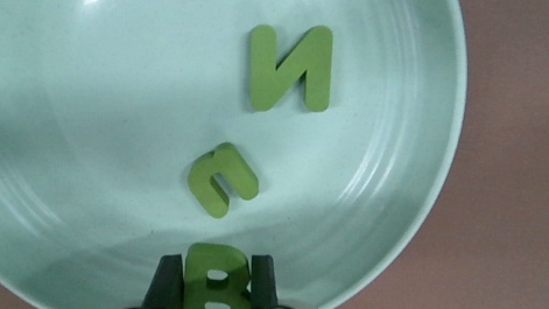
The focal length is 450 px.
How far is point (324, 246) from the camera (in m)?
0.179
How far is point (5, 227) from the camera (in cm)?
17.9
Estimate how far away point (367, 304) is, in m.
0.202
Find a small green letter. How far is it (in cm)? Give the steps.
Pixel: (309, 60)
Edge pixels: (251, 67), (330, 69)
Span in pixels = sqrt((330 - 251)^2 + (69 - 67)^2) = 79 px
Real span: about 2.9 cm
Depth = focal length * real span / span in pixels = 450 * 2.9 / 79 = 16.5 cm
